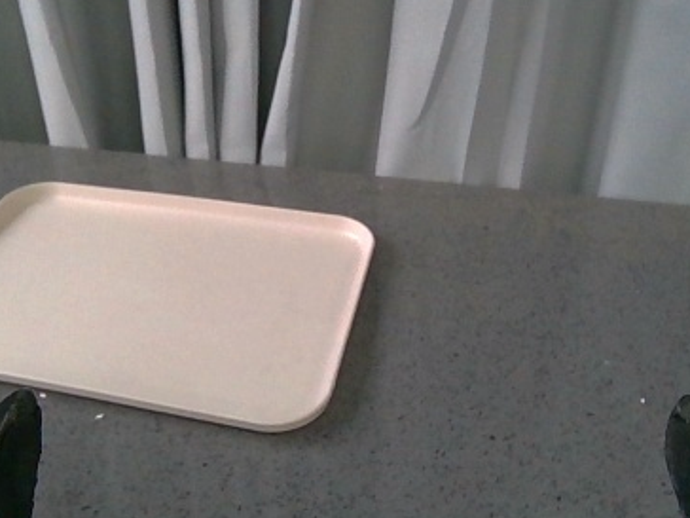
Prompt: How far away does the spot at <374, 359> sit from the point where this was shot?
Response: 47.7 centimeters.

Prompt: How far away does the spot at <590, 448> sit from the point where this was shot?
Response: 42.1 centimeters.

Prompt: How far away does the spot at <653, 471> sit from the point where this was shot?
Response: 40.9 centimeters.

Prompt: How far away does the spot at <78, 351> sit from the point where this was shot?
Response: 47.0 centimeters.

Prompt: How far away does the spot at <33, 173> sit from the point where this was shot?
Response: 68.4 centimeters.

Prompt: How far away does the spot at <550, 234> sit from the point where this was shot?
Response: 61.4 centimeters.

